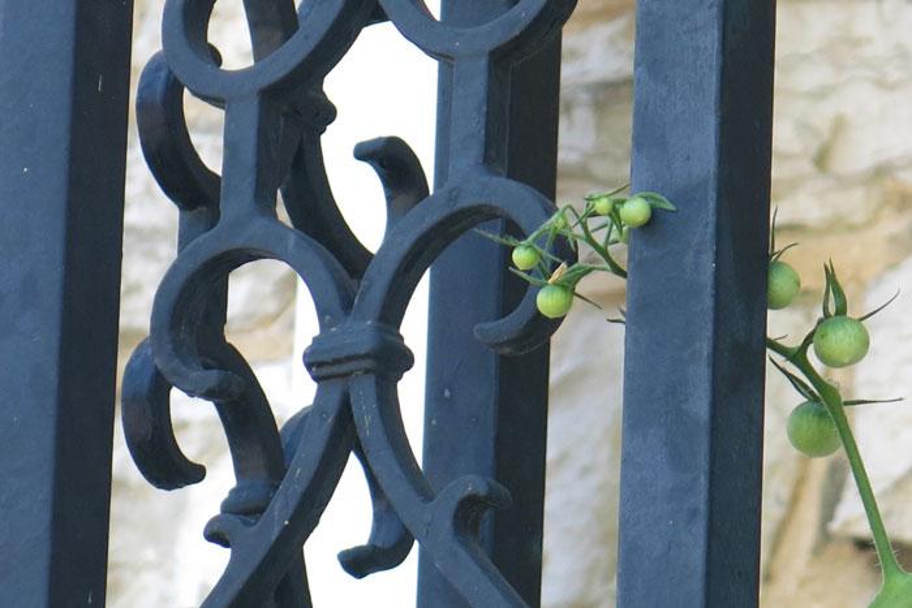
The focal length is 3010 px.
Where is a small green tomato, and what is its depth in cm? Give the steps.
Position in the image: (813, 430)
Endpoints: (798, 406), (829, 455)
Size in the image = √((829 - 798)² + (455 - 406)²) = 58 px
Physical size ≈ 1.7 cm
Distance = focal length × physical size / size in the image = 3010 × 1.7 / 58 = 88.2 cm
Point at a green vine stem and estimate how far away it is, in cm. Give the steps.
Position in the image: (850, 452)
Endpoints: (798, 348), (899, 574)
Size in the image = √((899 - 798)² + (574 - 348)²) = 248 px
Physical size ≈ 7.4 cm
Distance = focal length × physical size / size in the image = 3010 × 7.4 / 248 = 89.8 cm
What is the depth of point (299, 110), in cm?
102.2
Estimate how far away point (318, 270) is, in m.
0.96
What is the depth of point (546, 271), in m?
0.90
